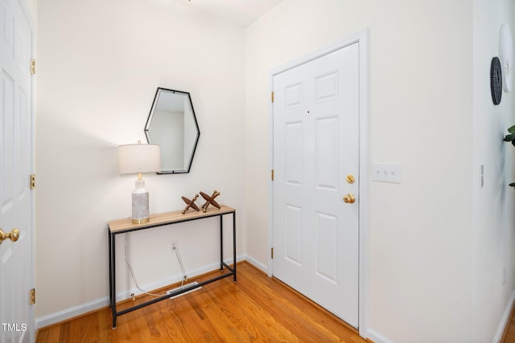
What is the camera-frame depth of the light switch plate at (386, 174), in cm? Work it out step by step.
Opposite edges: (371, 173), (401, 173)
Real size parallel to the image plane ~ 18.5 cm
Apparent size = 401 - 371 = 30 px
Focal length ~ 250 px
Depth = focal length * real size / apparent size = 250 * 18.5 / 30 = 154.2 cm
